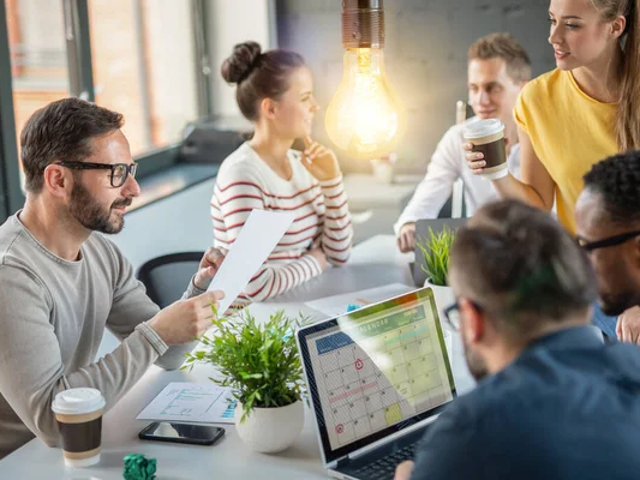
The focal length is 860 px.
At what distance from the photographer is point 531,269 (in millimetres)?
1045

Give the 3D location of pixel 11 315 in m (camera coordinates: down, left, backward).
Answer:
(0.14, 0.59, -1.64)

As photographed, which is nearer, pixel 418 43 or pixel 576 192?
pixel 576 192

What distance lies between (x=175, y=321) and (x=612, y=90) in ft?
4.26

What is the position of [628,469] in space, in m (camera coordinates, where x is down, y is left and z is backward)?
(0.25, -0.34, -0.94)

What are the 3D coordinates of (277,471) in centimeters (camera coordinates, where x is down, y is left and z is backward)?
(41, 7, -151)

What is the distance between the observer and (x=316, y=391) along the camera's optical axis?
152cm

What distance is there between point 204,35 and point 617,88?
107 inches

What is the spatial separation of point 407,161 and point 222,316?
2619 mm

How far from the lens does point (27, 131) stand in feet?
6.04

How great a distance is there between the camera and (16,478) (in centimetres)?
149

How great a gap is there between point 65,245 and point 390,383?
0.77 meters

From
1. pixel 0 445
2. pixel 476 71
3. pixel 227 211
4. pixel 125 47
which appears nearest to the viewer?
pixel 0 445

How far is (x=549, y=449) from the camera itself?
37.2 inches

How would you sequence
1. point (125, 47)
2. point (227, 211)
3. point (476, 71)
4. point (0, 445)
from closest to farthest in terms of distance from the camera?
point (0, 445) → point (227, 211) → point (476, 71) → point (125, 47)

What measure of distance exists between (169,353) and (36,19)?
1.87 metres

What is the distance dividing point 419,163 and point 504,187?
2.19m

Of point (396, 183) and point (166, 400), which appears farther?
point (396, 183)

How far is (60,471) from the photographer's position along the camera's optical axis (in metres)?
1.52

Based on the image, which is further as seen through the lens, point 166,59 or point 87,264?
point 166,59

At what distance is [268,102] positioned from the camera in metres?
2.79

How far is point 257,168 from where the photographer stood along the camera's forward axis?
2696 millimetres

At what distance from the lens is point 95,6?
12.3 feet
